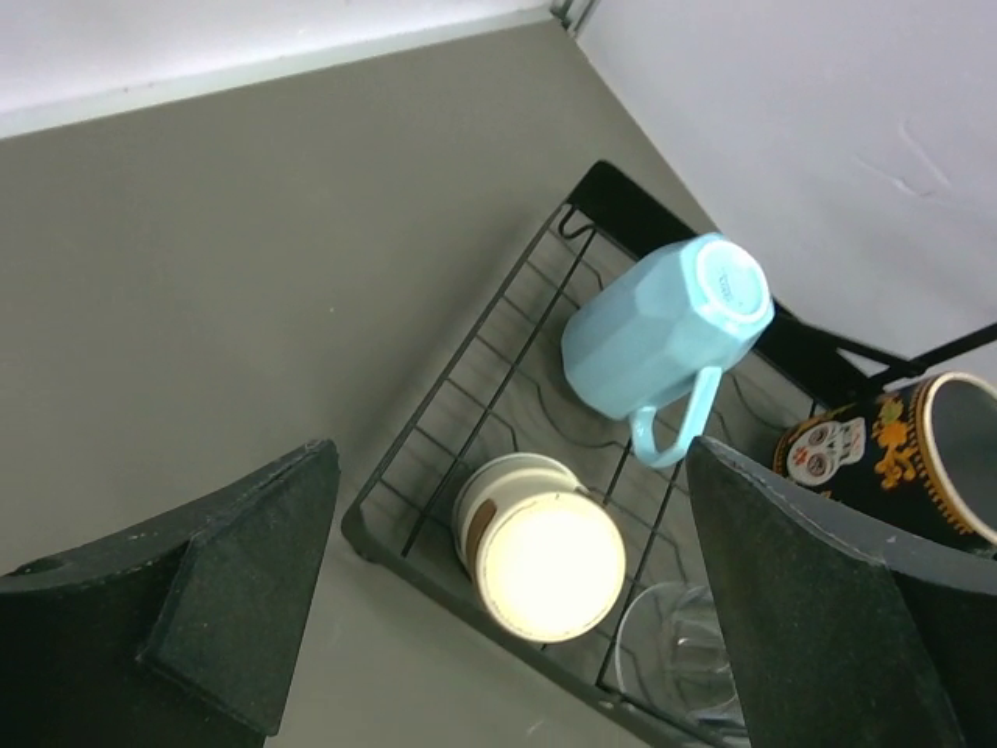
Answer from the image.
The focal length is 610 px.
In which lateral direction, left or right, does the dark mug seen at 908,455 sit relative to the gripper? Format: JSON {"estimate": "right"}
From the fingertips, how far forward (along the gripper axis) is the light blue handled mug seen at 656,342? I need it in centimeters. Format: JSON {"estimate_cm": 13.9}
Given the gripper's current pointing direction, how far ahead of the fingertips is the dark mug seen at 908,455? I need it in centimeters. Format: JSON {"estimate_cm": 9.9}
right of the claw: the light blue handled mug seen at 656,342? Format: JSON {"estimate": true}
